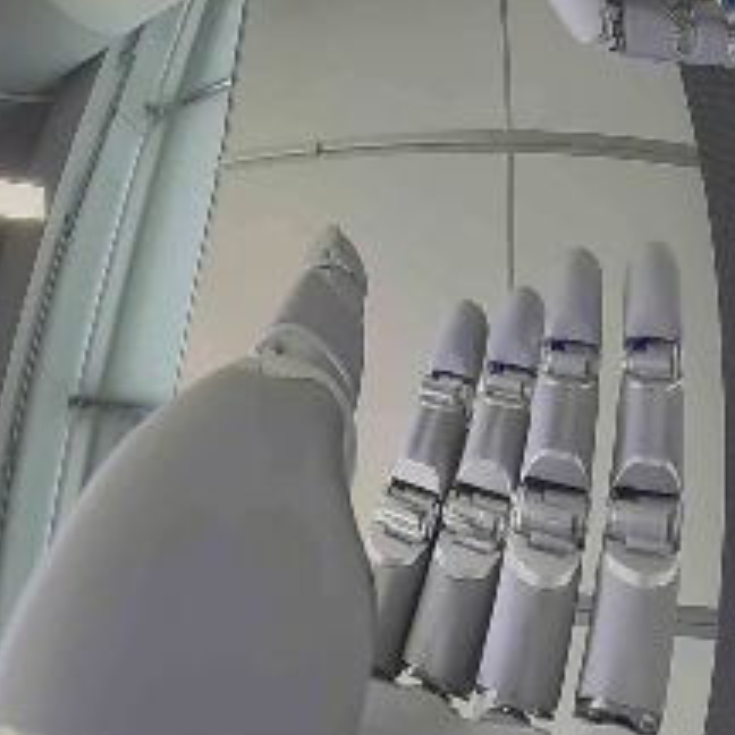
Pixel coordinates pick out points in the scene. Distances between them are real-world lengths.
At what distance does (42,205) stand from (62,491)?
3.188 ft

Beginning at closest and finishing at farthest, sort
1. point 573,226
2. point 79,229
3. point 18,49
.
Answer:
point 573,226 → point 18,49 → point 79,229

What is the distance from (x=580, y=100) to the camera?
104.9 centimetres

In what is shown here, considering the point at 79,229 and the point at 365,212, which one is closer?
the point at 365,212

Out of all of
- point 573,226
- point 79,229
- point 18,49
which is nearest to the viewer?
point 573,226

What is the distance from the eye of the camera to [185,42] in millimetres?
2015

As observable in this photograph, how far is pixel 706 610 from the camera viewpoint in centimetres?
82.1

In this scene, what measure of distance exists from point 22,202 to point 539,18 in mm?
1733

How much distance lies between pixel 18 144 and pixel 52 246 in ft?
1.758

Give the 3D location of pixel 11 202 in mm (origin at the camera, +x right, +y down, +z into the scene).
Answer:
(-1226, -498, 1271)

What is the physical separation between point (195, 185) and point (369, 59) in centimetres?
89.7

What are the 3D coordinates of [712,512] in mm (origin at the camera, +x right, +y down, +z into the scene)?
(778, 237, 854)

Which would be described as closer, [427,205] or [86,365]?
[427,205]

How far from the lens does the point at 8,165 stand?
154.1 centimetres

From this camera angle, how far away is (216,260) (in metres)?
1.264

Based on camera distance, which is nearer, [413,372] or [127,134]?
[413,372]

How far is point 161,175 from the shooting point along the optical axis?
1.874 meters

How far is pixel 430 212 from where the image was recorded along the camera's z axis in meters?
1.113

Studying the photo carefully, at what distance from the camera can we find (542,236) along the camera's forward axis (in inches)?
40.69

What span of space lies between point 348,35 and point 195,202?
32.64 inches

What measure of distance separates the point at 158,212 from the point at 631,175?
1.762 meters

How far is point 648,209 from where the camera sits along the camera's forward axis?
97.6 centimetres

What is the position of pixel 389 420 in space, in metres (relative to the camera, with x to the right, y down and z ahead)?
(0.049, 0.092, 1.006)
